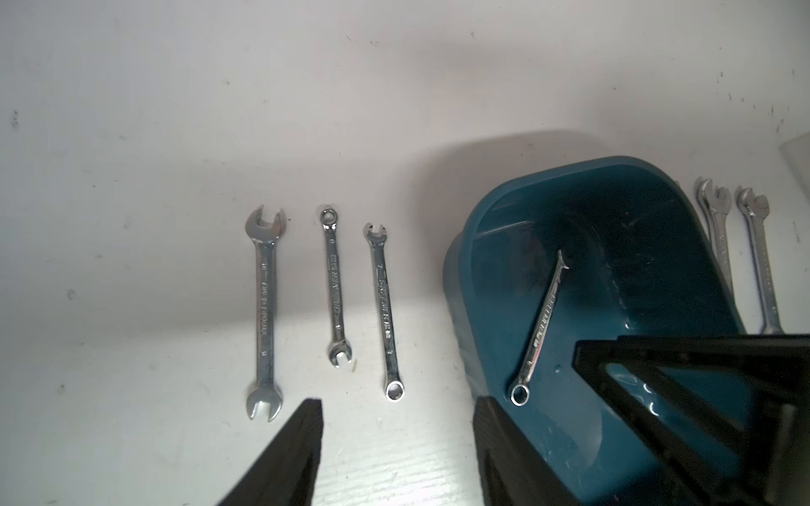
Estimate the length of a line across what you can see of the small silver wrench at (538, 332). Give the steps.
Physical size ≈ 10.8 cm
Edge pixels: (514, 404), (563, 259)
Size in pixels = sqrt((563 - 514)^2 + (404 - 259)^2) = 153 px
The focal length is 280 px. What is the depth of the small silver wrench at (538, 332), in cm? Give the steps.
Depth = focal length * physical size / size in pixels = 280 * 10.8 / 153 = 19.8 cm
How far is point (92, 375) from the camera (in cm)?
15.9
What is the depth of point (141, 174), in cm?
18.2
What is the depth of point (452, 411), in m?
0.193
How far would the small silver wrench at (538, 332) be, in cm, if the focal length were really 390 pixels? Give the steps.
Depth = focal length * physical size / size in pixels = 390 * 10.8 / 153 = 27.5 cm
